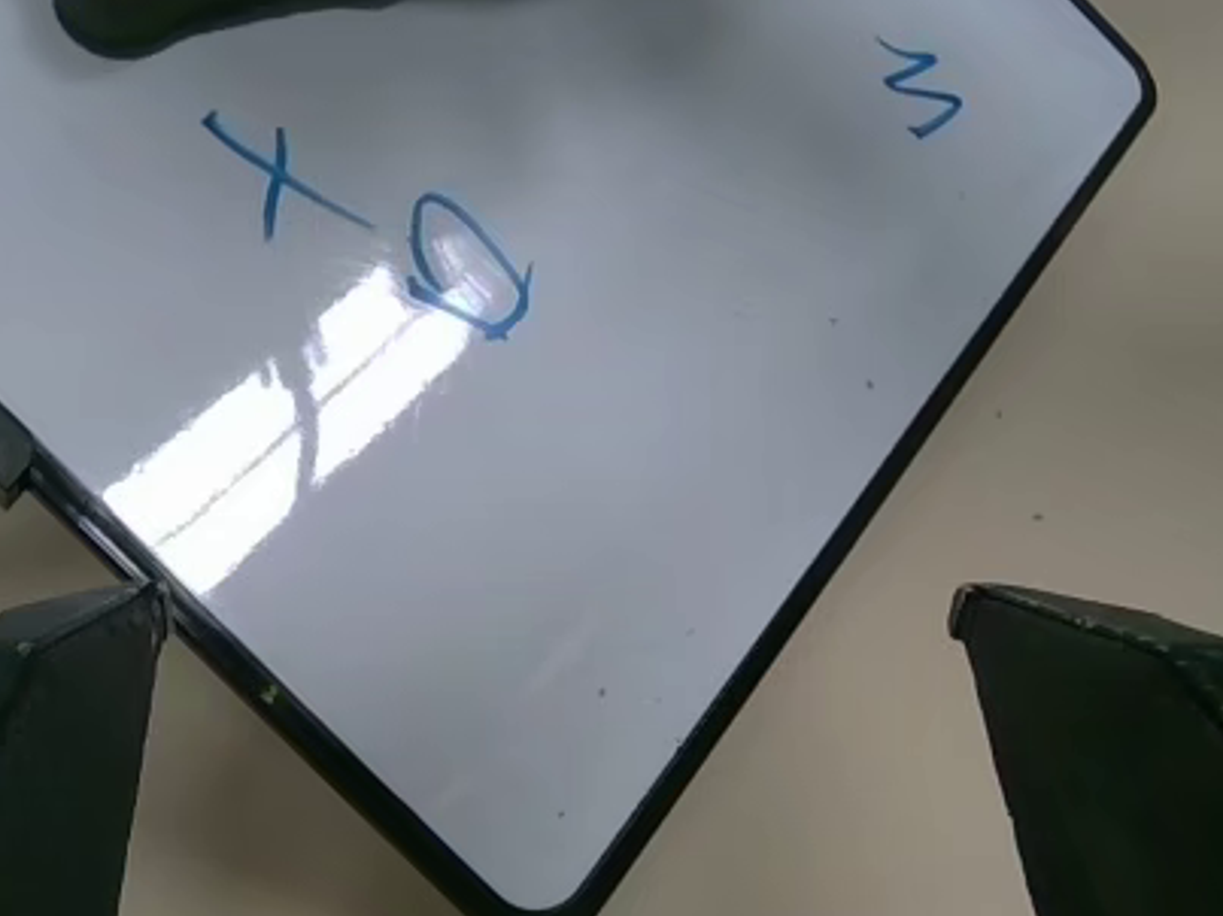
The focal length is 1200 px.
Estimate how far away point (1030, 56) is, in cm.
29.0
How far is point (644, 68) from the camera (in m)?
0.24
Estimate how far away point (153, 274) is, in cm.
18.2
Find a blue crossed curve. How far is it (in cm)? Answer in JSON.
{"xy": [274, 165], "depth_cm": 19.7}
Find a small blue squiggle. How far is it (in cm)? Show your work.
Pixel: (423, 286)
Endpoints: (411, 231), (519, 320)
Size in the image = √((519 - 411)² + (320 - 231)²) = 140 px
Real size ≈ 2.4 cm
Distance = focal length · real size / size in the image = 1200 · 2.4 / 140 = 20.6 cm
